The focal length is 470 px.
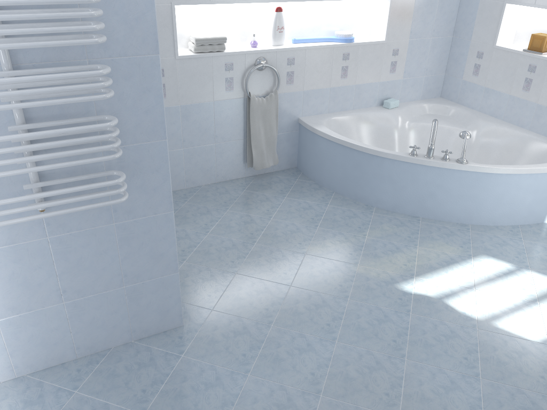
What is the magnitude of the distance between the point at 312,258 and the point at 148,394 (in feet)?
4.22

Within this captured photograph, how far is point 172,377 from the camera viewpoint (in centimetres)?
211

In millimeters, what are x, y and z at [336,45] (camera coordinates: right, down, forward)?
(492, -1251, 3715)

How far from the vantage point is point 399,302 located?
8.50 ft

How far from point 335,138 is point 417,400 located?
6.53 ft

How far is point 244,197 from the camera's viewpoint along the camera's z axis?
11.8ft

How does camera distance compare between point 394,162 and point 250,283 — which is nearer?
point 250,283

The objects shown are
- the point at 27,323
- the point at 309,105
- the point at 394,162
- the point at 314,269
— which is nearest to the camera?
the point at 27,323

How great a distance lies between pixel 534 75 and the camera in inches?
142

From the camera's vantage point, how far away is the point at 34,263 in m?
1.88

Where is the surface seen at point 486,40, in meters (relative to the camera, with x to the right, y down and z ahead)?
(1.77, -1.37, 3.92)

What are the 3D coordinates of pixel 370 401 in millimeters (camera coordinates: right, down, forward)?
(415, 842, 2025)

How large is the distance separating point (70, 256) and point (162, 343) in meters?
0.64

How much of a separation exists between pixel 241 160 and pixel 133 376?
6.78 ft

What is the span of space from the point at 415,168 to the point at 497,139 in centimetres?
104

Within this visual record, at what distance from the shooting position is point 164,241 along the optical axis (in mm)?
2115

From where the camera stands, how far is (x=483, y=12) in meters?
3.90

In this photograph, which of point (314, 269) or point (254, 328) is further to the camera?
point (314, 269)

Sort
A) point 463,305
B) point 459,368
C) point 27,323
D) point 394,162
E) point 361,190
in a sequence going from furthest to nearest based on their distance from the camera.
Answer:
point 361,190 → point 394,162 → point 463,305 → point 459,368 → point 27,323

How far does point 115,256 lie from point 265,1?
7.09ft

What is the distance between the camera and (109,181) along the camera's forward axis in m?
1.73

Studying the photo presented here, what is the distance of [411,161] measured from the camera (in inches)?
127

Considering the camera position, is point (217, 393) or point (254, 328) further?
point (254, 328)
